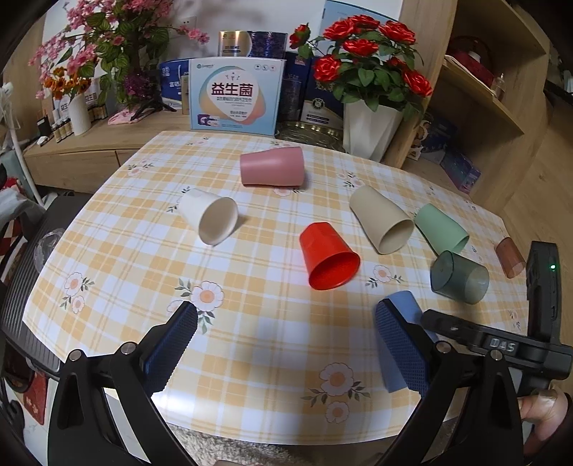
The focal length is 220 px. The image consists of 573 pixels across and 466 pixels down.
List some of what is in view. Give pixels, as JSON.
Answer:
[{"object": "translucent brown cup", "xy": [510, 257]}]

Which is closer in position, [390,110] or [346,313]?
[346,313]

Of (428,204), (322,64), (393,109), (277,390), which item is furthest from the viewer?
(393,109)

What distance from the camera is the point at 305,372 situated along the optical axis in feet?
0.651

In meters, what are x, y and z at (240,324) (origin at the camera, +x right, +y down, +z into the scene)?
(-0.049, 0.094, 0.225)

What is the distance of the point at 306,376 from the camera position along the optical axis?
19.6cm

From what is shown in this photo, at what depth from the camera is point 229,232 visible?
0.991 ft

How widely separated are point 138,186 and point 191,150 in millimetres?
160

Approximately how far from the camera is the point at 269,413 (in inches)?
6.49

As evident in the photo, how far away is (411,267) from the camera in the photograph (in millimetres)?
315

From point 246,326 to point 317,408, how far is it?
0.389ft

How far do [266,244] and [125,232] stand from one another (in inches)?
8.81

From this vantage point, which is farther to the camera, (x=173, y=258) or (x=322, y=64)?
(x=322, y=64)

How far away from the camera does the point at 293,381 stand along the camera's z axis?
0.190 m

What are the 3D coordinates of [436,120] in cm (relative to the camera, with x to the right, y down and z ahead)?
(59.3, -46.2, 62.1)

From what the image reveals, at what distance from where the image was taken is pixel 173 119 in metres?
0.654

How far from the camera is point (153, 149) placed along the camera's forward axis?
0.445 metres

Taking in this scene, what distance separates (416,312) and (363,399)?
4.39 inches
